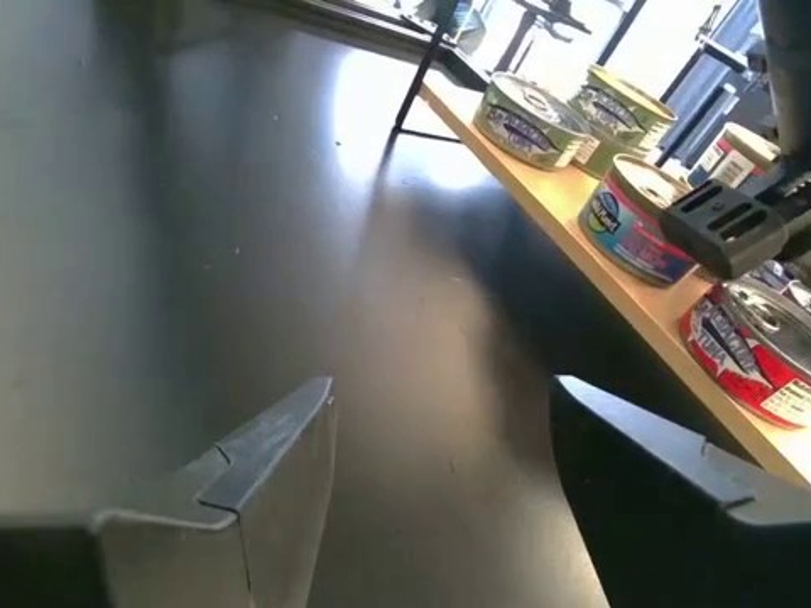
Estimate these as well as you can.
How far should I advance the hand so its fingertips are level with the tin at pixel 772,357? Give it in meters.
That'd be 0.136 m.
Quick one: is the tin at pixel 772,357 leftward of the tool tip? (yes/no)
no
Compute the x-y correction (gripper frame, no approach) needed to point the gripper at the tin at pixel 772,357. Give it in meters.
It's 0.165 m right and 0.057 m down in the gripper's frame.
